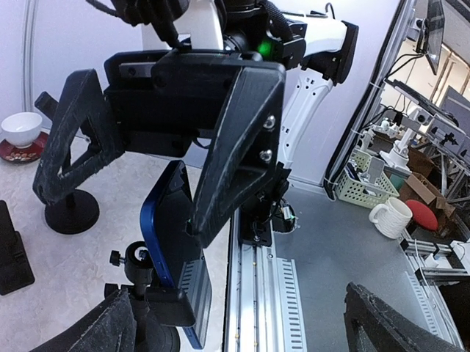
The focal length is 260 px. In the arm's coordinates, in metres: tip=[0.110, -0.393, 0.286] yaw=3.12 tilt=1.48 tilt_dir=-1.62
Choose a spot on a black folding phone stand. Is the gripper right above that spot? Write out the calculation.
Black folding phone stand: pixel (74, 214)
Where the gripper would land: below the picture
Error right in the picture ≈ -0.241 m
Error up in the picture ≈ 0.263 m
Picture right, in the arm's axes = (cos(yaw), sin(yaw)) = (cos(3.12), sin(3.12)) = (-1.000, 0.022)
Picture up, in the arm's axes = (-sin(yaw), cos(yaw)) = (-0.022, -1.000)
Move = error right × picture right + error up × picture up = -0.241 × (-1.000, 0.022) + 0.263 × (-0.022, -1.000) = (0.235, -0.268) m
Goal = tip + move = (0.110, -0.393) + (0.235, -0.268) = (0.345, -0.661) m
Distance to move = √(0.235² + (-0.268)²) = 0.356 m
Lined up (within 0.02 m)? 0.356 ≥ 0.02, so no
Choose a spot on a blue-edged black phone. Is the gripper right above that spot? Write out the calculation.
Blue-edged black phone: pixel (177, 254)
Where the gripper would land: below the picture
Error right in the picture ≈ -0.028 m
Error up in the picture ≈ 0.045 m
Picture right, in the arm's axes = (cos(yaw), sin(yaw)) = (cos(3.12), sin(3.12)) = (-1.000, 0.022)
Picture up, in the arm's axes = (-sin(yaw), cos(yaw)) = (-0.022, -1.000)
Move = error right × picture right + error up × picture up = -0.028 × (-1.000, 0.022) + 0.045 × (-0.022, -1.000) = (0.027, -0.046) m
Goal = tip + move = (0.110, -0.393) + (0.027, -0.046) = (0.137, -0.439) m
Distance to move = √(0.027² + (-0.046)²) = 0.053 m
Lined up (within 0.02 m)? 0.053 ≥ 0.02, so no
